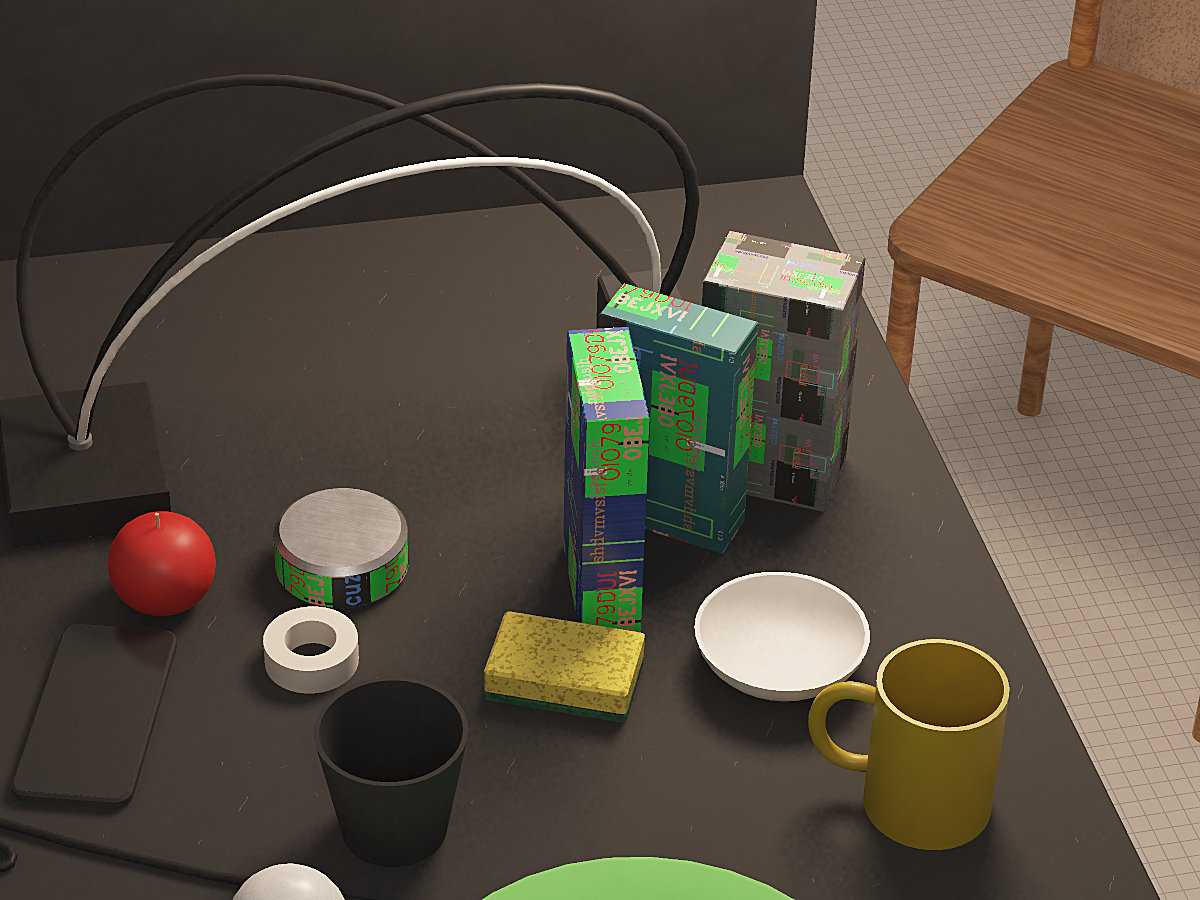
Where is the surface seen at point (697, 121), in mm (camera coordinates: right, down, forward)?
(74, -250, 2178)

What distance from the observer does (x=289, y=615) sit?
176.6 cm

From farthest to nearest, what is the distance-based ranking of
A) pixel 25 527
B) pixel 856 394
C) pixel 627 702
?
pixel 856 394, pixel 25 527, pixel 627 702

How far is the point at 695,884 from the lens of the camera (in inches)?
63.09

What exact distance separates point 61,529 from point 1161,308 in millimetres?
1205

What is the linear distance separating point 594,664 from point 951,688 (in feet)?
0.715

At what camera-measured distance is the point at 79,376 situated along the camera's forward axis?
1.979m

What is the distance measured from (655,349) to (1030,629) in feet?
4.296

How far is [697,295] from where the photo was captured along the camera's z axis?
2.068 meters

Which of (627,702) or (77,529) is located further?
(77,529)

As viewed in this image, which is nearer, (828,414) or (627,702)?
(627,702)

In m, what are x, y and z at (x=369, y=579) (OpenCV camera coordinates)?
(-0.144, 0.081, 1.785)

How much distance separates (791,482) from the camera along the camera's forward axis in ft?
6.152

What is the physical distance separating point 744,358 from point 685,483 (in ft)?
0.341

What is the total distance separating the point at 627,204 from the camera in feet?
6.077

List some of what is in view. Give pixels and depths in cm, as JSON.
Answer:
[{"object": "bowl", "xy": [781, 635], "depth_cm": 178.3}, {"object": "mug", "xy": [916, 759], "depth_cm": 160.9}]

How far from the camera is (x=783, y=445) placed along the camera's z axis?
1.858m

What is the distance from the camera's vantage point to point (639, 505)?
1719 mm
